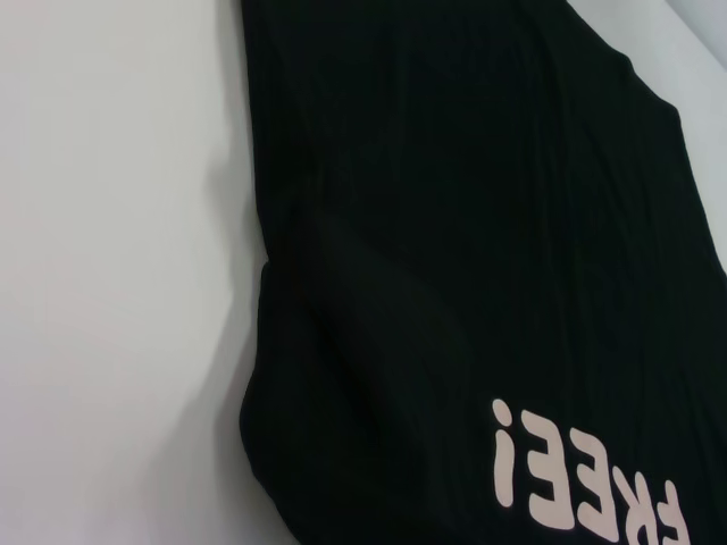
nearer to lens (the shirt at (454, 227) / the point at (94, 509)) = The point at (94, 509).
the point at (631, 136) depth = 61.7 cm.
the point at (239, 50) depth (from camera) = 31.5 cm.
